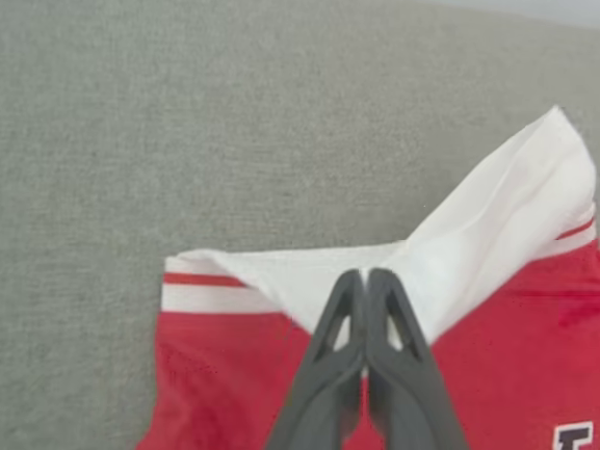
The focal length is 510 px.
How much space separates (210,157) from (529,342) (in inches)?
5.74

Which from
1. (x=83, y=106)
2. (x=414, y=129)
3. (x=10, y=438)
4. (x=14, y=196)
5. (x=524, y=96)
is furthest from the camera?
(x=524, y=96)

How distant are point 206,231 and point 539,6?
0.479m

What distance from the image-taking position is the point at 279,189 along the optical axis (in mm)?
202

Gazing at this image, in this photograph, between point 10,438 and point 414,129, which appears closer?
point 10,438

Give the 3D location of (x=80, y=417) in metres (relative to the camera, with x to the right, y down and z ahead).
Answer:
(-0.062, 0.055, 0.148)

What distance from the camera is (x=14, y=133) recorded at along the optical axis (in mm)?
191

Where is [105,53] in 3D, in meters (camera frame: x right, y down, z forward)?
(-0.082, -0.072, 0.223)

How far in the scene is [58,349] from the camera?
0.156 meters

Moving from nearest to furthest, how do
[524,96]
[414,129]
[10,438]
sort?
[10,438] → [414,129] → [524,96]

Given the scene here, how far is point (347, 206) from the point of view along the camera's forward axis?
0.205 meters

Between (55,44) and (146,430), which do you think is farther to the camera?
(55,44)

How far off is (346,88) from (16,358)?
173 mm

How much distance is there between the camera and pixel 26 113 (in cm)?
19.7

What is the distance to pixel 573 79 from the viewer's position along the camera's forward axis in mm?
306

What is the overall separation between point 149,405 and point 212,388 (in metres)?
0.018

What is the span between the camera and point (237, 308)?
0.565 feet

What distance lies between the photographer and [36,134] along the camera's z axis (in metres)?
0.193

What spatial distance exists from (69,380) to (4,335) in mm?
24

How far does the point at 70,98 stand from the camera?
205 mm

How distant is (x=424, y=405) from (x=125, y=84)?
0.190m

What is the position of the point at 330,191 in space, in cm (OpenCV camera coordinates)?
(1.2, -1.4, 20.8)

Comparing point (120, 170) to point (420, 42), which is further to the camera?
point (420, 42)
